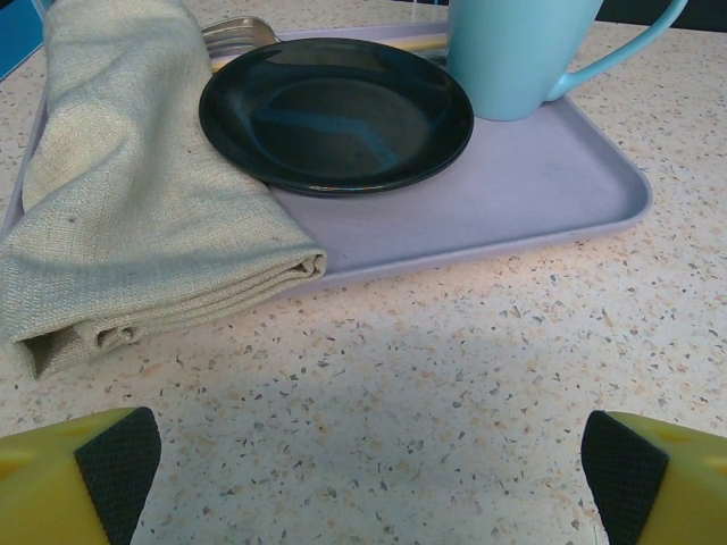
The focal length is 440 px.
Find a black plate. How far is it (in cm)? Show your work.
Pixel: (336, 110)
Opposite edges: (200, 116), (471, 116)
Size in pixels = 471 − 200 = 271 px
Physical size ≈ 14.8 cm
Depth = focal length × physical size / size in pixels = 440 × 14.8 / 271 = 24.0 cm
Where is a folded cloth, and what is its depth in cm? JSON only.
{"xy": [136, 193], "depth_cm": 17.9}
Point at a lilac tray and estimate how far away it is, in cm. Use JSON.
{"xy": [545, 193], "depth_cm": 23.9}
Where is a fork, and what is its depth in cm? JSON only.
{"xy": [233, 27], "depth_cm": 29.3}
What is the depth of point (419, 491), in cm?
14.7
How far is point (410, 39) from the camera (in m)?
0.326
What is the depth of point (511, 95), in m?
0.265
